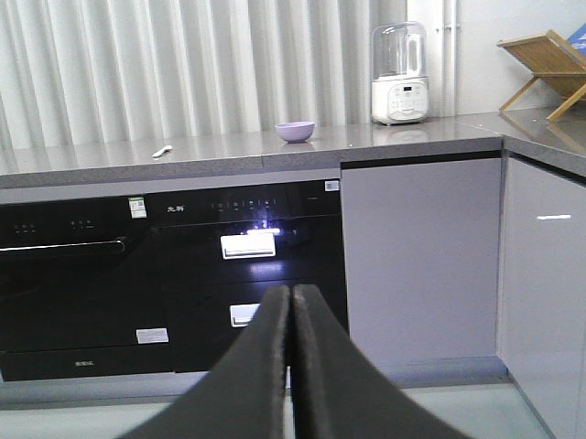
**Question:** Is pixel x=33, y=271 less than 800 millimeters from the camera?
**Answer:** No

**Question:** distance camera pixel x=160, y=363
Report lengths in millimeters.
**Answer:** 1516 millimeters

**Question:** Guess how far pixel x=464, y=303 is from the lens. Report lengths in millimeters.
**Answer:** 1437 millimeters

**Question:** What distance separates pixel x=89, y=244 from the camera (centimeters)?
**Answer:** 138.0 centimeters

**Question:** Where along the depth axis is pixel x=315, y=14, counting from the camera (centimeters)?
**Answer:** 179.7 centimeters

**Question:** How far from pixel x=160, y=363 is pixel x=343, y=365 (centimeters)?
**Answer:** 158.6 centimeters

